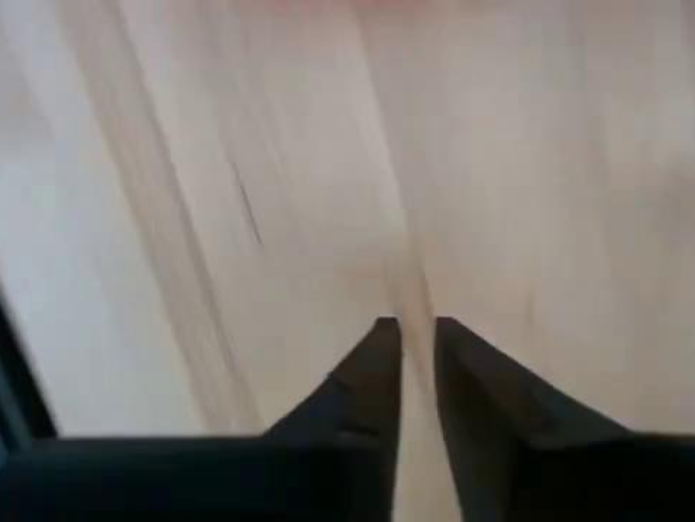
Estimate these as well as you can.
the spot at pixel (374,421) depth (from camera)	2.4 inches
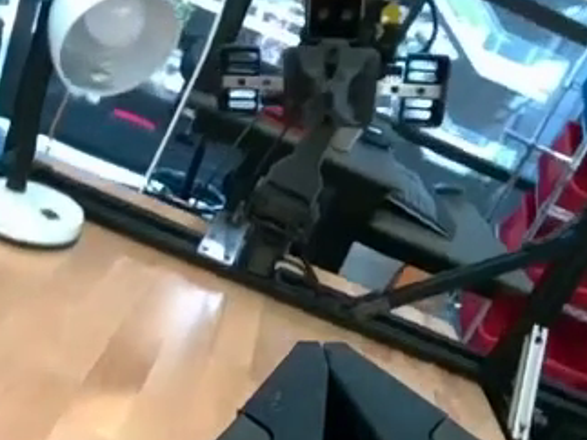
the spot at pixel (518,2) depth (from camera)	135.3 inches
